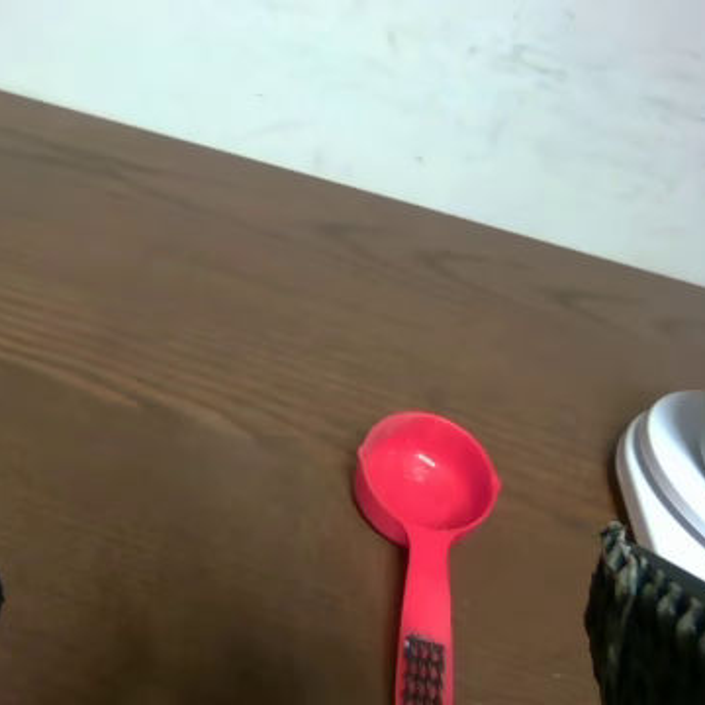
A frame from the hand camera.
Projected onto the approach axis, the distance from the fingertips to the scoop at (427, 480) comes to 18.0 centimetres.
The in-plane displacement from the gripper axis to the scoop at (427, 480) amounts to 6.3 centimetres right and 11.9 centimetres down.
